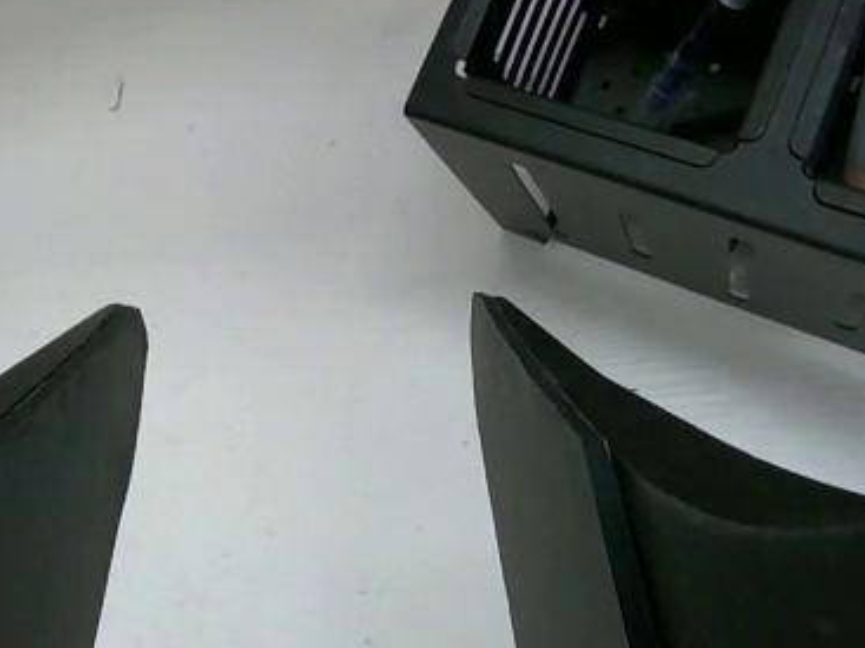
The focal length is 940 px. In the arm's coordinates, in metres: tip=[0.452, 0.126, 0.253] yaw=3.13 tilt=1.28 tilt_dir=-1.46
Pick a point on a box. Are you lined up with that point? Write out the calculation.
Box: pixel (689, 232)
Where the gripper would land if it went straight down: (560, 463)
Offset right in the image ≈ 0.058 m
Offset up in the image ≈ 0.047 m
Image right, in the arm's axes = (cos(yaw), sin(yaw)) = (cos(3.13), sin(3.13)) = (-1.000, 0.012)
Image up, in the arm's axes = (-sin(yaw), cos(yaw)) = (-0.012, -1.000)
Move = offset right * image right + offset up * image up = 0.058 * (-1.000, 0.012) + 0.047 * (-0.012, -1.000) = (-0.059, -0.046) m
Target = tip + move = (0.452, 0.126) + (-0.059, -0.046) = (0.393, 0.080) m
Length of the move = sqrt((-0.059)^2 + (-0.046)^2) = 0.075 m
Lined up (within 0.02 m)? 0.075 >= 0.02, so no
